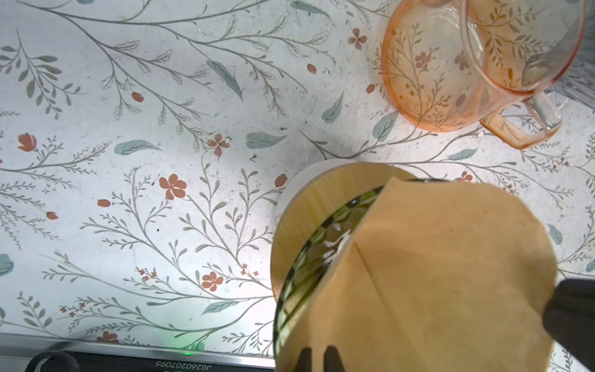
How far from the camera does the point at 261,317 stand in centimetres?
24.3

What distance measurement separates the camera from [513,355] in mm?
92

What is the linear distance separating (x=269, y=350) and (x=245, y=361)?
22 millimetres

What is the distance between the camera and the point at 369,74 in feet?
0.751

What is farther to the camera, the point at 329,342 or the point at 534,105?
the point at 534,105

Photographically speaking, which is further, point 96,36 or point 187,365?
point 187,365

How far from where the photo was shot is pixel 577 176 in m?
0.255

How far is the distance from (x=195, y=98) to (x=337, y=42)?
11.6cm

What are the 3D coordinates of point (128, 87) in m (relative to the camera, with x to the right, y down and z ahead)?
(-0.120, -0.065, 0.216)

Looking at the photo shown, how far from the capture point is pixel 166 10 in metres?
0.213

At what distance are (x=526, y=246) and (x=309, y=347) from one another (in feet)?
0.258

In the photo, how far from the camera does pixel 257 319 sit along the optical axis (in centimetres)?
24.3

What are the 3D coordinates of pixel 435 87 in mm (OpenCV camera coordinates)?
(117, -77, 234)

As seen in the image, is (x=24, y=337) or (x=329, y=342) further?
(x=24, y=337)

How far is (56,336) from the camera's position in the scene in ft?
0.756

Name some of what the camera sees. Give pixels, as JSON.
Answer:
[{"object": "dripper", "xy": [306, 230]}, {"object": "filter", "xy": [415, 300]}]

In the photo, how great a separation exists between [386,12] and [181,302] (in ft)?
0.898

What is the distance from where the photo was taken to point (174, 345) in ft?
0.785
